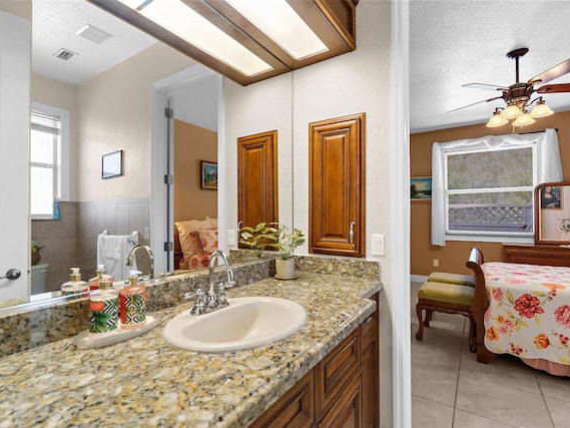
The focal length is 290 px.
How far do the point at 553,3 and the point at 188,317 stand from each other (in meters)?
3.04

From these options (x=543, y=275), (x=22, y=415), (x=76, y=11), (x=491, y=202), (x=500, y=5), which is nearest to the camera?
(x=22, y=415)

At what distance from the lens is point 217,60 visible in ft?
4.89

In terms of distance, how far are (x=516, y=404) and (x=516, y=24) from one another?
2732 mm

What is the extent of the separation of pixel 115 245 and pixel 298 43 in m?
1.39

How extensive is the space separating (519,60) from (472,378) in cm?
293

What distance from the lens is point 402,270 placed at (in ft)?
4.82

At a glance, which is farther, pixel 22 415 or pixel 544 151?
pixel 544 151

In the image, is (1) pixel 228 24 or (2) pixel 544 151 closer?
(1) pixel 228 24

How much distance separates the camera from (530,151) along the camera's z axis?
4286 millimetres

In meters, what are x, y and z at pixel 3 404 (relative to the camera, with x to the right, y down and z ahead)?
(-0.53, 0.36, 0.54)

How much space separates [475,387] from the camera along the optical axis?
6.85 feet

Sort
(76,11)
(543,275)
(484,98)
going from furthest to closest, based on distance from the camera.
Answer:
(484,98)
(543,275)
(76,11)

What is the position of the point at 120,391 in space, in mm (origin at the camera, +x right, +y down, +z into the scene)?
(-332, 359, 584)

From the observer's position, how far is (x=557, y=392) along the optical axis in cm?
202

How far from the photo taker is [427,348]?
268cm

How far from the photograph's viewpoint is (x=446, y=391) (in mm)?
2041

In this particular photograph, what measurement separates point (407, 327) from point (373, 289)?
31cm

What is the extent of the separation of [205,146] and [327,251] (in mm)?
874

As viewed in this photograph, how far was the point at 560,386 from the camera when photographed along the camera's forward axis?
2089 millimetres

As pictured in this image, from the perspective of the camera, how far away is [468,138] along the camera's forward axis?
4684 millimetres

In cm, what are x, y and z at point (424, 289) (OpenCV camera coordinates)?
(137, 74, 286)

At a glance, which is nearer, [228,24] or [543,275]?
[228,24]
